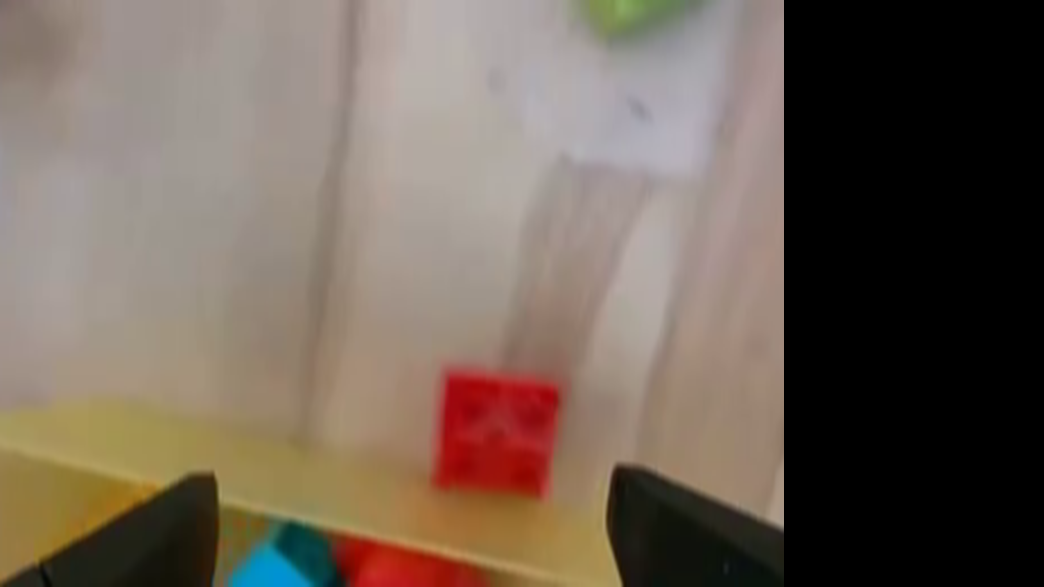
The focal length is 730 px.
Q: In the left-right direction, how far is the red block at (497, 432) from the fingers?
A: Right: 1.3 inches.
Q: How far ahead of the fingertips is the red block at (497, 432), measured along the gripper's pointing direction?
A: 3.6 inches.
